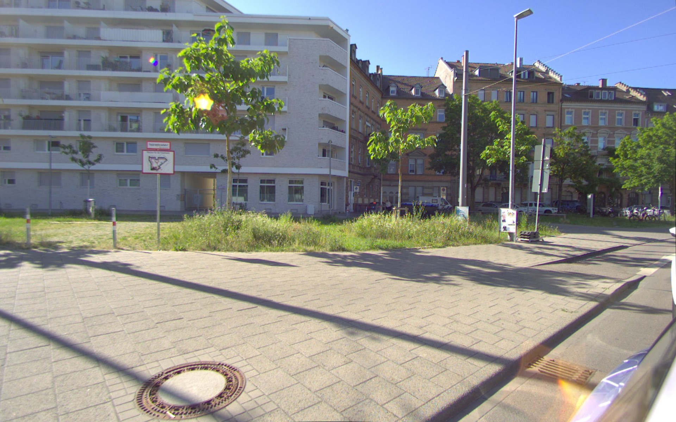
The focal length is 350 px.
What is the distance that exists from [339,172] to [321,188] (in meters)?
4.39

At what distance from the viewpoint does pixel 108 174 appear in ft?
112

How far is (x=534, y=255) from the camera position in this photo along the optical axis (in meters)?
10.1

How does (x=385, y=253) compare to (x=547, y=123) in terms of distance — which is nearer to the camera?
(x=385, y=253)

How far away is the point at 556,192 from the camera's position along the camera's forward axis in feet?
167

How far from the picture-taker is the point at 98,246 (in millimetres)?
8575

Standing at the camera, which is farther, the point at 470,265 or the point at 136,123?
the point at 136,123

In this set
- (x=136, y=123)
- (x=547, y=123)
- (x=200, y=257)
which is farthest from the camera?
(x=547, y=123)

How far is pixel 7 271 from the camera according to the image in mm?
5812

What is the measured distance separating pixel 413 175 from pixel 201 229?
42.0 m

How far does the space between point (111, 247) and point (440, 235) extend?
959 cm

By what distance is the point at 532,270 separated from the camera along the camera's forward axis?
7736 mm

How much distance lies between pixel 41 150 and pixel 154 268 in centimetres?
3747

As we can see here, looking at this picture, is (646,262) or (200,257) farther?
(646,262)

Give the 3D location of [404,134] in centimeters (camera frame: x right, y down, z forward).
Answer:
(279, -275, 1372)

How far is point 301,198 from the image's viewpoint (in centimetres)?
3489

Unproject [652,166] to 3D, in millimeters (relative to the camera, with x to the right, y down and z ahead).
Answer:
(26009, -3153, 28448)

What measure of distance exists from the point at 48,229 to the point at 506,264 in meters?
15.0

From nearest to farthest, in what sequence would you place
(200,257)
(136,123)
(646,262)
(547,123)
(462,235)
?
1. (200,257)
2. (646,262)
3. (462,235)
4. (136,123)
5. (547,123)

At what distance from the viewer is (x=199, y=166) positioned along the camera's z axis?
3371 centimetres

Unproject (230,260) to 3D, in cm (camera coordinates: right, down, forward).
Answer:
(-217, 108, 735)

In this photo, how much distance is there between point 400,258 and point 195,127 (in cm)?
654

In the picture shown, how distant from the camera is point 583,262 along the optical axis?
31.8 ft
